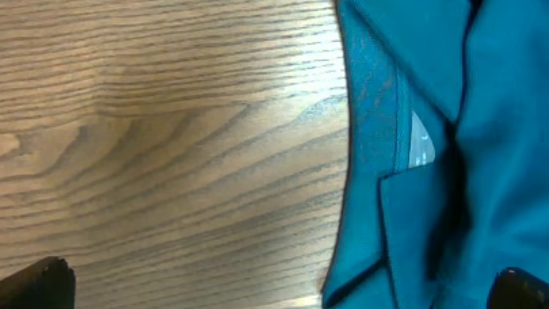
Measured in the wrist cam image, the shirt fabric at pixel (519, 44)'s vertical distance from the end effector's aim line is 9 mm up.
The left-right offset of the shirt fabric with respect to the end effector is 126 mm to the right.
Depth-wise, along the approach, the shirt fabric lies in front of the fingers by 159 mm.
